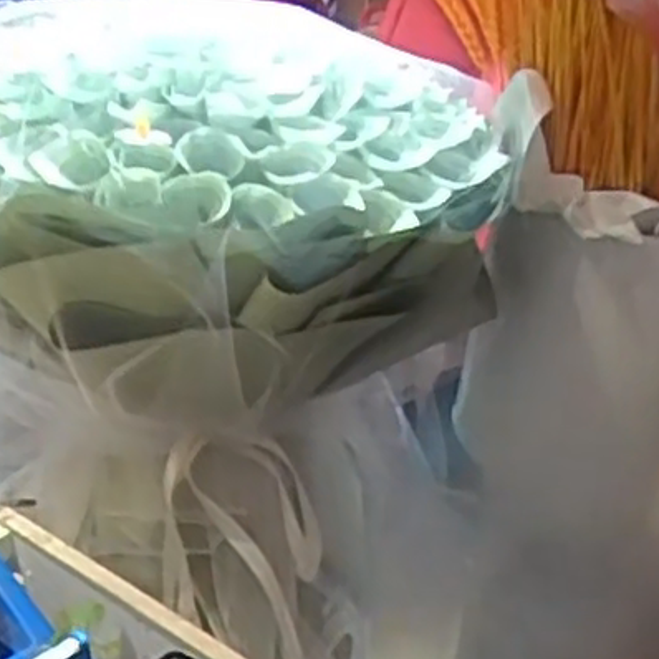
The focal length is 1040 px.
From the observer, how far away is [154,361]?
66.3 cm

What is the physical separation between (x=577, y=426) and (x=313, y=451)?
217 mm

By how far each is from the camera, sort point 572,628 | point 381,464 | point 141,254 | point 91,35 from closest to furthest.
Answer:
point 141,254 → point 91,35 → point 572,628 → point 381,464

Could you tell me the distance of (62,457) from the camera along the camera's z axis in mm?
838

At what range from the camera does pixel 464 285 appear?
2.494ft

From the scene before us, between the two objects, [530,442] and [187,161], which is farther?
[530,442]

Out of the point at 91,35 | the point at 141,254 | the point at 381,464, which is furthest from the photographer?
the point at 381,464

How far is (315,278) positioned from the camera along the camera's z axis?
0.635 metres

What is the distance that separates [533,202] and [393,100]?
0.133m

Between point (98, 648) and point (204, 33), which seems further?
point (204, 33)

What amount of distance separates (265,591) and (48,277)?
294 millimetres

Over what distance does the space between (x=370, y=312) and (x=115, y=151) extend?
201mm

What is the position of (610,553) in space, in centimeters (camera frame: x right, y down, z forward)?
(24.6, 19.7, 91.3)

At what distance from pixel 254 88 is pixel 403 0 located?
0.855m

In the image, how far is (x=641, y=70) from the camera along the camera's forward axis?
688 millimetres

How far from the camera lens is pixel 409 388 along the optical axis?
3.713 feet

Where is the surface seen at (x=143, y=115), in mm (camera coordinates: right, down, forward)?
(-125, -144, 698)

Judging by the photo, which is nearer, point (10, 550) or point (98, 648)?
point (98, 648)

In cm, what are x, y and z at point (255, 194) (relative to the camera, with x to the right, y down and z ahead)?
(-4.7, -8.6, 66.4)

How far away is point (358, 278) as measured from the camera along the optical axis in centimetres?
67.4

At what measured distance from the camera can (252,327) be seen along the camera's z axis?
2.165 feet

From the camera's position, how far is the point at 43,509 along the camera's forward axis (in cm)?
87.0

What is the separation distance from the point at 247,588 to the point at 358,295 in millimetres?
247
